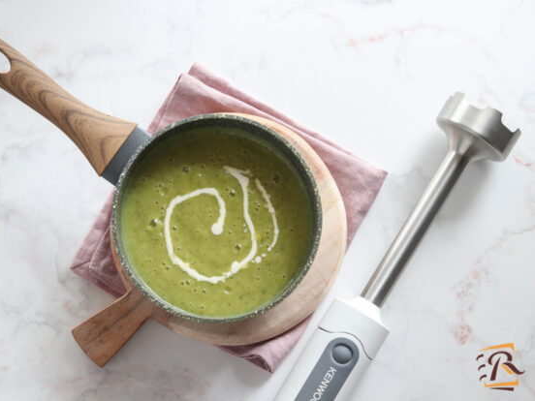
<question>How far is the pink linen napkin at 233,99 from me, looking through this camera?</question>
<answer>Close to 78.6 cm.</answer>
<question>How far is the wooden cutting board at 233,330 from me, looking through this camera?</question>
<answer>Close to 76.4 cm.</answer>
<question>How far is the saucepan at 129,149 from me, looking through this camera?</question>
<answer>Close to 73.6 cm.</answer>
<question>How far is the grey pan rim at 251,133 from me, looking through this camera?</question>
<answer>Close to 73.9 cm.</answer>
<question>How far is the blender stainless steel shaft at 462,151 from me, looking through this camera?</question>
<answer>Close to 78.0 cm.</answer>
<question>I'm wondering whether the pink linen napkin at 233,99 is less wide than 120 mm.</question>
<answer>No</answer>
